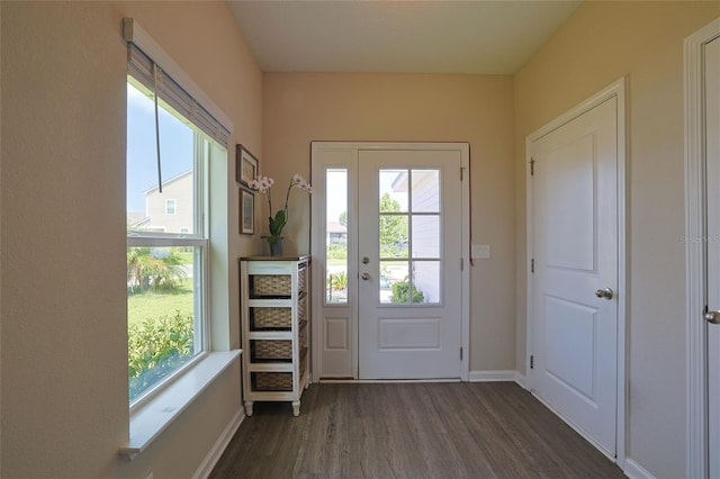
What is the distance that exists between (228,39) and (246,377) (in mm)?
2178

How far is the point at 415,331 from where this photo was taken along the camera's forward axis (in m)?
2.63

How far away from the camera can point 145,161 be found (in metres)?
1.21

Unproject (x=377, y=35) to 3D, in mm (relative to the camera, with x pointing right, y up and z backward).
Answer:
(122, 1431, -2139)

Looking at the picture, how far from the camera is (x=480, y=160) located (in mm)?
2656

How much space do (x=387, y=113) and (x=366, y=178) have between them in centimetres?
59

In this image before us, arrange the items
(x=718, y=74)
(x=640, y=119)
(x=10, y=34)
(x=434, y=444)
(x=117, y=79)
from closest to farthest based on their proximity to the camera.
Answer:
1. (x=10, y=34)
2. (x=117, y=79)
3. (x=718, y=74)
4. (x=640, y=119)
5. (x=434, y=444)

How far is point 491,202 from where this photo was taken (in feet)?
8.72

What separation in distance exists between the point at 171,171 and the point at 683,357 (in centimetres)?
249

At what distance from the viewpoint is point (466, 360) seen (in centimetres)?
262

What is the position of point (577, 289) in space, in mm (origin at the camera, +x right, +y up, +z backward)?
(1377, -317, -1931)

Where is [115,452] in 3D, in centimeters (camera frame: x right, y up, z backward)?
(-78, -68, -97)

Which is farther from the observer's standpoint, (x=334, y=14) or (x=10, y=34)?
(x=334, y=14)

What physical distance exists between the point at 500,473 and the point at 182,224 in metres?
2.11

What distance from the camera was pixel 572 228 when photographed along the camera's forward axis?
1.97 m

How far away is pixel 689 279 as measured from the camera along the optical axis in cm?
130

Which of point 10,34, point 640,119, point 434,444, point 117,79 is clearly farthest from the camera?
point 434,444

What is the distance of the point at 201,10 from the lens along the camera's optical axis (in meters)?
1.54

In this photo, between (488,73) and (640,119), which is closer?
(640,119)

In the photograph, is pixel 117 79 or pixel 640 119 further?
pixel 640 119

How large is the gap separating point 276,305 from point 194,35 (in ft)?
5.10

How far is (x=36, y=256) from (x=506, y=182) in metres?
2.87

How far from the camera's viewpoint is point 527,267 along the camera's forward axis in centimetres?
247
